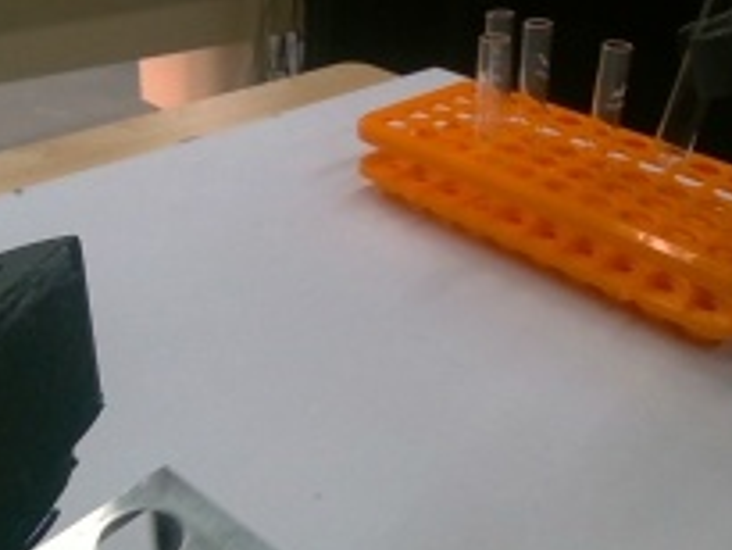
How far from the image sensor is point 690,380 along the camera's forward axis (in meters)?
0.347

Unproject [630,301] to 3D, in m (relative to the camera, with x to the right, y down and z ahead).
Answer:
(0.130, 0.013, 0.376)

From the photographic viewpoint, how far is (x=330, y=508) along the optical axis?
0.905 ft

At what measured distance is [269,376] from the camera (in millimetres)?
334

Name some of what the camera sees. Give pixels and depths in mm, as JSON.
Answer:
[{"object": "orange tube rack", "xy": [601, 198], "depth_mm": 394}]

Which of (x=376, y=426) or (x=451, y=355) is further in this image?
(x=451, y=355)

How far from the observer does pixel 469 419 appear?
318mm

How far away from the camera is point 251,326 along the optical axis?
0.363 meters

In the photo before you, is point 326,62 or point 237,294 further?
point 326,62

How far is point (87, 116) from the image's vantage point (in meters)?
2.252

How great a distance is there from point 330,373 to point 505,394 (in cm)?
7.6

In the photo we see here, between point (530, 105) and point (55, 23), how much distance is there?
4.582ft

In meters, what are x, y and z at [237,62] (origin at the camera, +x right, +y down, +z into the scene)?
(-0.328, -0.547, 1.987)

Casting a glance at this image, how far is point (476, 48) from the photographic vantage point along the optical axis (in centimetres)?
142.3

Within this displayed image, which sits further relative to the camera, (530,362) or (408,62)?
(408,62)

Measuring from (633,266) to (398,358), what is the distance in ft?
0.435

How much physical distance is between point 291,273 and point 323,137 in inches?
7.26

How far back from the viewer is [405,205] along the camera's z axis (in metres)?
0.475
